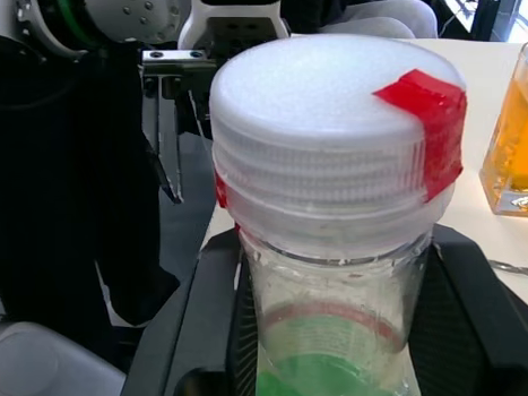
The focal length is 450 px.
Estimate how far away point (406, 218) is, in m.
0.06
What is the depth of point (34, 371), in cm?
35.3
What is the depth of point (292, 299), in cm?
7.3
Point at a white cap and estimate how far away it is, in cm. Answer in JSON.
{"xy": [320, 160], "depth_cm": 5.6}
